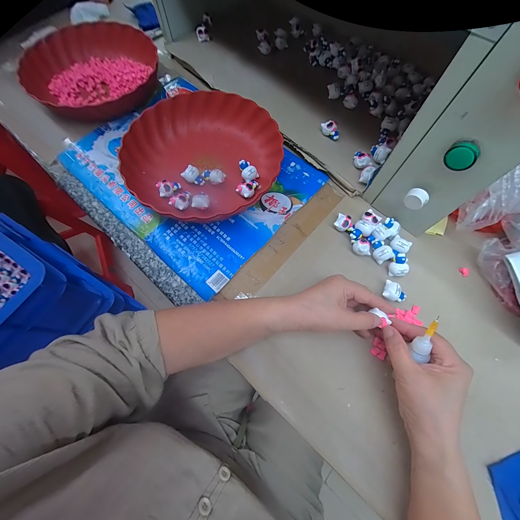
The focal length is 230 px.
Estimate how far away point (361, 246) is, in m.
0.331
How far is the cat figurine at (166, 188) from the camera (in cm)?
36.5
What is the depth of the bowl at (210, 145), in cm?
37.6
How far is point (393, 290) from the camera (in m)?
0.306
